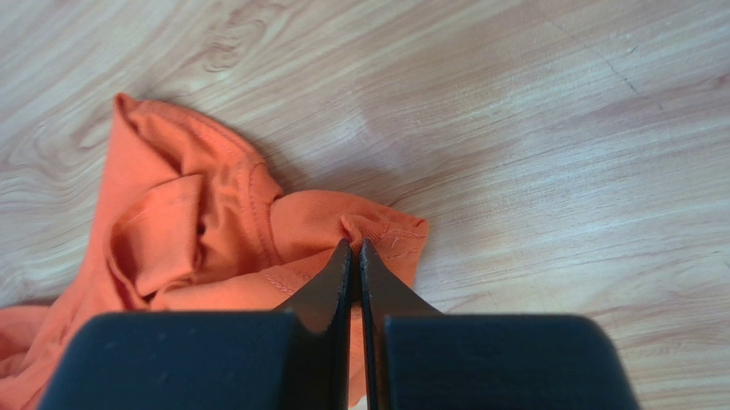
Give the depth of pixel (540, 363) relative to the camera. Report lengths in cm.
3.1
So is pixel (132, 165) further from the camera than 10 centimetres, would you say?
yes
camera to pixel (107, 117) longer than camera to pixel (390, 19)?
yes
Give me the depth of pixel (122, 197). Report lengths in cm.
23.6
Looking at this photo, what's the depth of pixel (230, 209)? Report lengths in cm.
20.5
